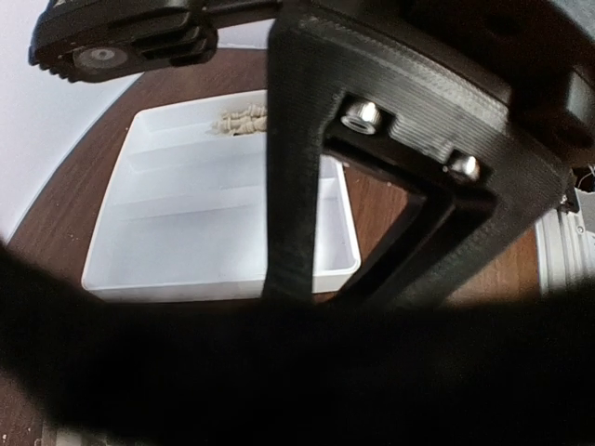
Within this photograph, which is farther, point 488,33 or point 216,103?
point 216,103

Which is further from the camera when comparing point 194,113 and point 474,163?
point 194,113

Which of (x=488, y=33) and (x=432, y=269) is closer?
(x=488, y=33)

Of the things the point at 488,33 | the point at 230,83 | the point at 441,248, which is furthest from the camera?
the point at 230,83

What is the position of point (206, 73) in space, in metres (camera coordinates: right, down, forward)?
(-0.179, -0.286, 0.499)

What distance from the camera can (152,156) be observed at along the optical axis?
1.176 feet

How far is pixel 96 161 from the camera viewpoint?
1.310ft

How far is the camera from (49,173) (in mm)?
405

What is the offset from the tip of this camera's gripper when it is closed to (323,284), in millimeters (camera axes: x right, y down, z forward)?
(14, -7, 176)

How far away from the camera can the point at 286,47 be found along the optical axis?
4.2 centimetres

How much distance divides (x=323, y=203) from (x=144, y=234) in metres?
0.203

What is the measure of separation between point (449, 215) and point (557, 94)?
3.3cm

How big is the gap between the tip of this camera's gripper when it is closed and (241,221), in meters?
0.251

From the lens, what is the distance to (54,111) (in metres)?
0.388

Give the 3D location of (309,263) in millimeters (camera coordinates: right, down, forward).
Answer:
(1, 6, 62)

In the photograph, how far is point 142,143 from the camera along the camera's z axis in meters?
0.392

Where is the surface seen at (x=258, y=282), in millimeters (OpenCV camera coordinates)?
(-39, 42, 256)

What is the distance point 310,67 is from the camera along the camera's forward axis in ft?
0.142

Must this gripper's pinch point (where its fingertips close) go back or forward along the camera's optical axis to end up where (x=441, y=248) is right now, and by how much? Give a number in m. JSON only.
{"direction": "back", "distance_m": 0.032}

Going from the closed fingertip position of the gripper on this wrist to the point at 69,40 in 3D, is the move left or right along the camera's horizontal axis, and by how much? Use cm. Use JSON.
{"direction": "left", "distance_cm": 6.1}

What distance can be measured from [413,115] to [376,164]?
1.6 cm

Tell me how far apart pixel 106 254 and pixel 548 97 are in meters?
0.377

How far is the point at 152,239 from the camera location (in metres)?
0.320

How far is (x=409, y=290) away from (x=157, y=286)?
0.242m

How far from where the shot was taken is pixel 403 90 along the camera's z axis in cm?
4.2

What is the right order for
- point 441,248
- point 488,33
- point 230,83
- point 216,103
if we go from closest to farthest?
point 488,33 → point 441,248 → point 216,103 → point 230,83
